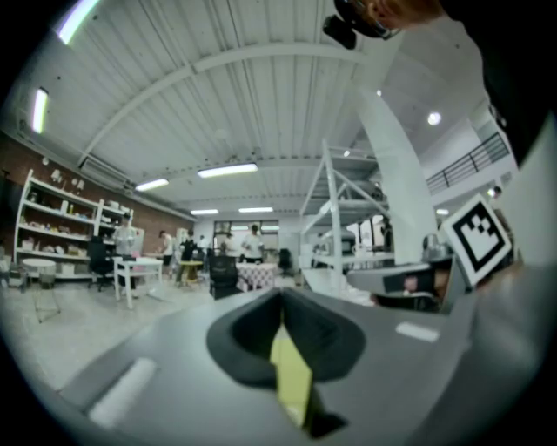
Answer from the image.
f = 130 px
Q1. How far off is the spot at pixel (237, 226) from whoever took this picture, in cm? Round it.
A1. 465cm

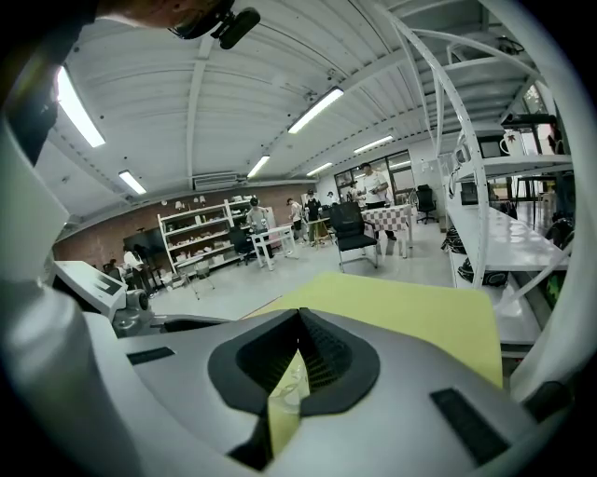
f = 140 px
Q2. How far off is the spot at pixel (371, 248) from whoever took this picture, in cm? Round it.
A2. 253cm

